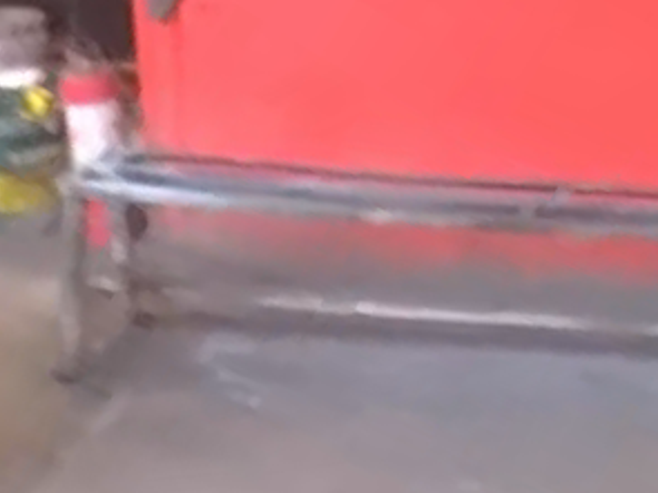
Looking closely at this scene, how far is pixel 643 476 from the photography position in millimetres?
2177

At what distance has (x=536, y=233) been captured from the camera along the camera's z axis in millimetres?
2186

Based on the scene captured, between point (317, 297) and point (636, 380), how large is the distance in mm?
602

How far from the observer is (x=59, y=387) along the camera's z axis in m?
2.349

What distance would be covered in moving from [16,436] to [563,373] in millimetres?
968

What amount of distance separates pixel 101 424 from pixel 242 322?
34.6 centimetres

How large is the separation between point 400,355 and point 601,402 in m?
0.385

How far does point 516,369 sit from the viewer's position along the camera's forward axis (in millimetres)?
2342

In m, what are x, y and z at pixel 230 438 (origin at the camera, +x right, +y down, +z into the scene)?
(-0.170, 0.336, 2.252)

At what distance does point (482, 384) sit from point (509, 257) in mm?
272

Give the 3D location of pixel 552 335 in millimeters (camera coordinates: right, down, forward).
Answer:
(404, 161, 2294)

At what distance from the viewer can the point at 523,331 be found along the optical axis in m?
2.304

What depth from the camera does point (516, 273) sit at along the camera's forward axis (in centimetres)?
223.7

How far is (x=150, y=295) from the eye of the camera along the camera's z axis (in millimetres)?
2522

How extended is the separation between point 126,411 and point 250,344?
0.279 metres

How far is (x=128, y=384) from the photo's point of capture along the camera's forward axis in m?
2.338

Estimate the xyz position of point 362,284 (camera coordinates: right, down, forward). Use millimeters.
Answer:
(62, 70, 2338)

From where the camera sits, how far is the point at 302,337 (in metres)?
2.443
